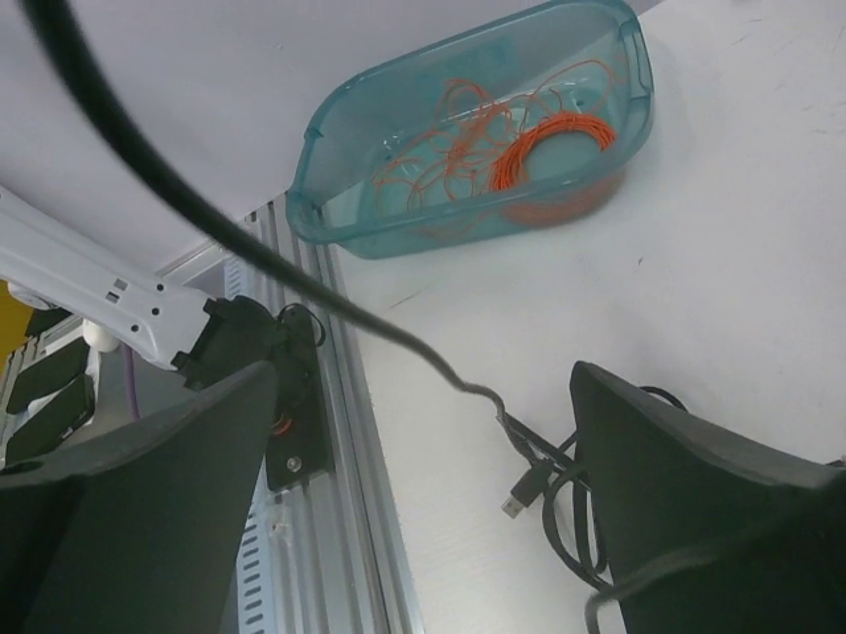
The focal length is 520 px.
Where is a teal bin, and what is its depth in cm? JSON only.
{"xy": [406, 141], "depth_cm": 64.0}
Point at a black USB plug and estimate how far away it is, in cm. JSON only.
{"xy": [530, 488], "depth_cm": 38.0}
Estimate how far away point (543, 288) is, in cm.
46.3
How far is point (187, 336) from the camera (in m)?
0.391
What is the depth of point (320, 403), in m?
0.503
